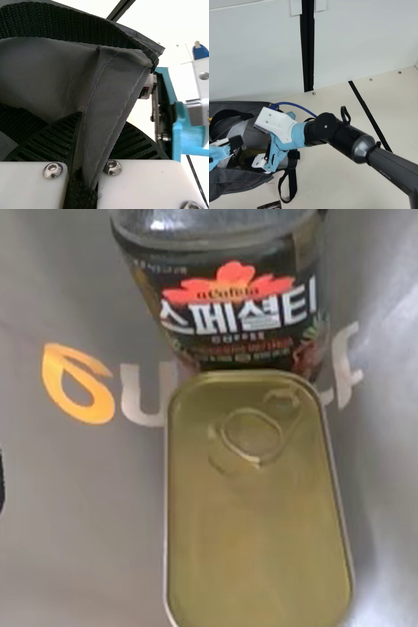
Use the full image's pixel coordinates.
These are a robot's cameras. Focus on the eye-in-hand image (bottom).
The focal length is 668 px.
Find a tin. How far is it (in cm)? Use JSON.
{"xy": [258, 536], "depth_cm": 20.8}
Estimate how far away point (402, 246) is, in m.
0.322
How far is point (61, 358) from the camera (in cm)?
30.4
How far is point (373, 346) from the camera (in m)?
0.298
